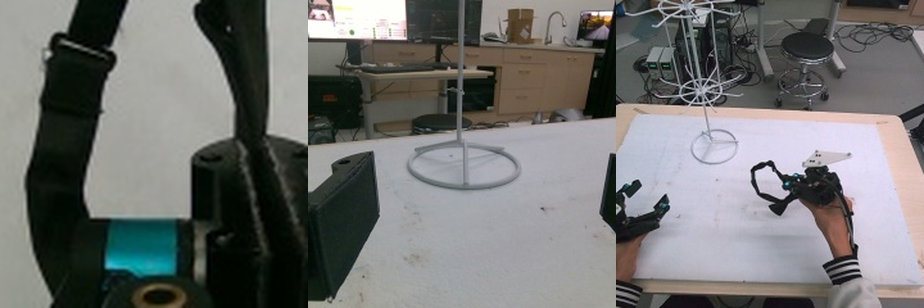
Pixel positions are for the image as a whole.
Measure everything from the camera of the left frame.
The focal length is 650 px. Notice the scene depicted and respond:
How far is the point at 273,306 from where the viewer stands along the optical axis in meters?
0.085

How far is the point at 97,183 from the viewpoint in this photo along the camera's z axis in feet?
0.822

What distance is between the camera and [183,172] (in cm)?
24.8

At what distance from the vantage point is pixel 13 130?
275mm

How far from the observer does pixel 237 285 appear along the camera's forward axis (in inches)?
3.29

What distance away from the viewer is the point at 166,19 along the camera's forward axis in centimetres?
30.8

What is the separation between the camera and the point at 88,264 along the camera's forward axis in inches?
3.36

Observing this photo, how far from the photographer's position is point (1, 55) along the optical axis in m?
0.308
